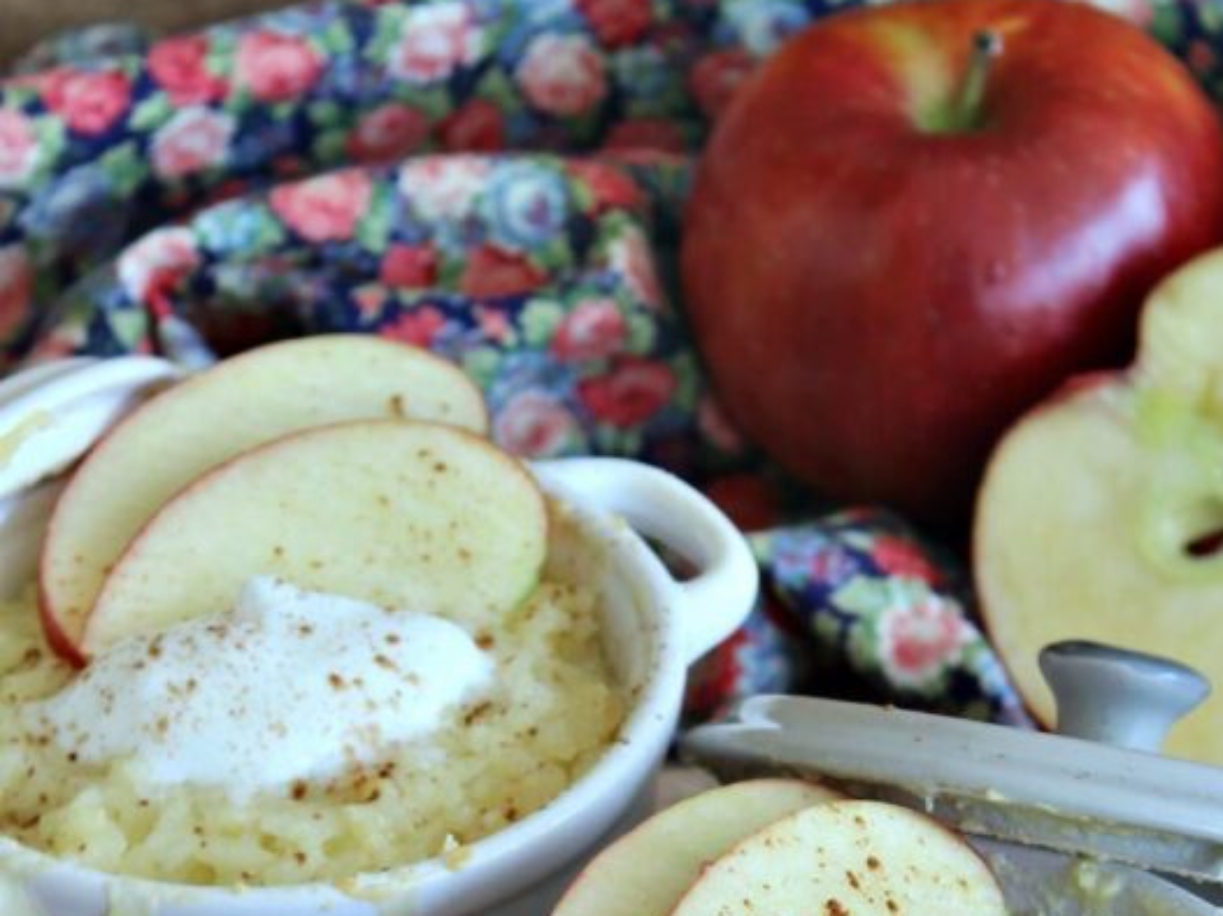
Find the true width of the whole red apple at (942, 233). In centimeters, please. Tell me briefly. Answer: 8.6 cm or so.
Taking depth into account, what's the distance between the ceramic lid at (1114, 791) and the whole red apple at (942, 233) in centimeters? Tell me briefly. Answer: Somewhere around 17.1 cm.
i need the depth for the whole red apple at (942, 233)
In centimeters, please. Tell me briefly. Answer: 61.0 cm, roughly.
